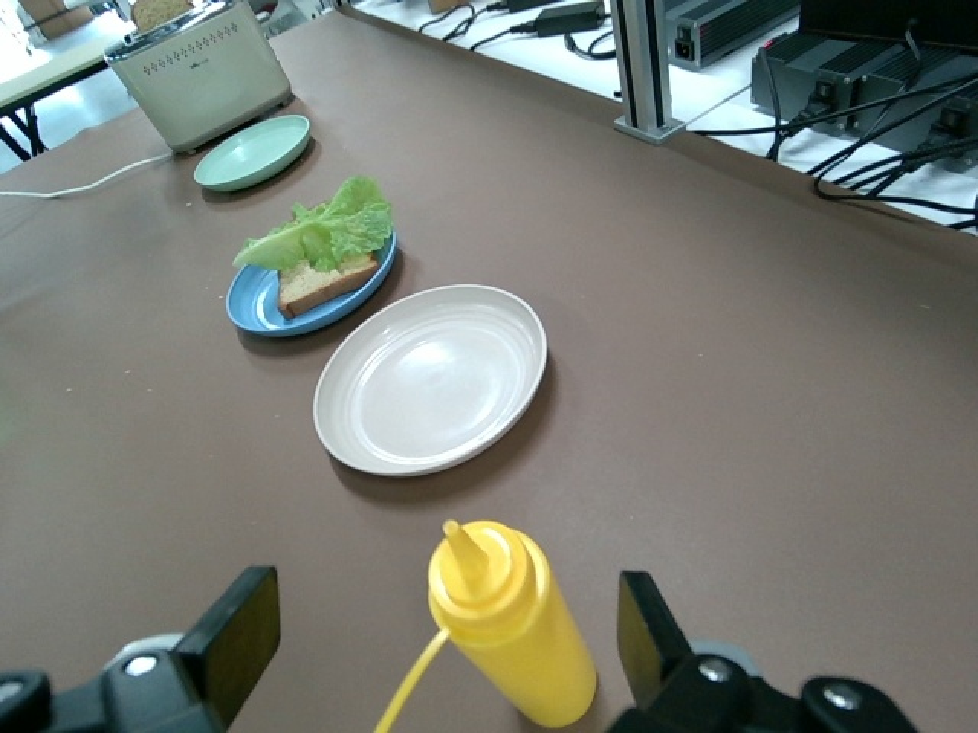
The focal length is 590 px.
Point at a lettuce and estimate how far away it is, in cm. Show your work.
Position in the image: (330, 232)
Edges: (255, 265), (389, 202)
Size in the image = sqrt((389 - 255)^2 + (265 - 202)^2) = 148 px
True size ≈ 15.5 cm
Depth = focal length * true size / size in the image = 590 * 15.5 / 148 = 61.8 cm
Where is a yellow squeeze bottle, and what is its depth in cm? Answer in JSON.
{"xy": [494, 594], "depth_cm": 20.5}
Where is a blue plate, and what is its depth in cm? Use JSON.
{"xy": [252, 297], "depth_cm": 64.7}
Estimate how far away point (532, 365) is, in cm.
45.6
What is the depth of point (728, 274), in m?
0.487
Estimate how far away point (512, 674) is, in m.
0.234
